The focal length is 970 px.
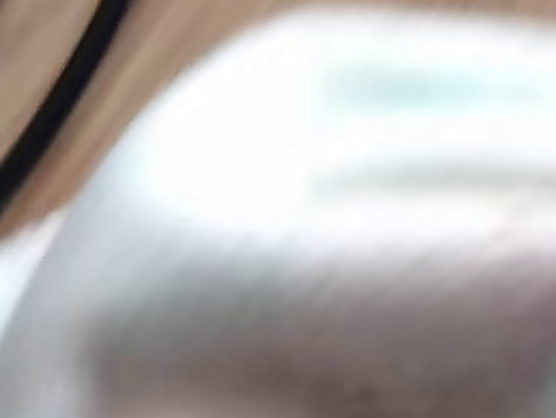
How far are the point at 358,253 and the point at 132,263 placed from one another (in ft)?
0.104

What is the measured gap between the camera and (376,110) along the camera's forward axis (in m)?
0.146

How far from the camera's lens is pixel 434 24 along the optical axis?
15.3 centimetres

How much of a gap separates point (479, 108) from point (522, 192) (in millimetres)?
15

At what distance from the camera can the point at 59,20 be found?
17.4cm

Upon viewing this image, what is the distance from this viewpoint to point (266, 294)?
0.431 feet

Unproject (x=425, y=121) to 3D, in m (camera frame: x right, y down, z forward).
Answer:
(0.022, -0.013, 0.143)

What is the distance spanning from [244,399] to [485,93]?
5.6 cm

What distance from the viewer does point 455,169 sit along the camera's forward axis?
13.8cm

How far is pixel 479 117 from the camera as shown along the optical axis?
14.2 cm

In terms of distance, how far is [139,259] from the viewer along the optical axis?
0.449 feet

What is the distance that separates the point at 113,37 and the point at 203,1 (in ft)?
0.054

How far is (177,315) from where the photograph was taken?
13.4 cm

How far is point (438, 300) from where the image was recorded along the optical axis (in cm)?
12.6

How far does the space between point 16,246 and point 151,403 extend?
4.3 centimetres

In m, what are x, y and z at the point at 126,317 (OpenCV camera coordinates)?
(-0.021, 0.015, 0.135)

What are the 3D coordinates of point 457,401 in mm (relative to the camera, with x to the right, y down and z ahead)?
(24, 25, 125)
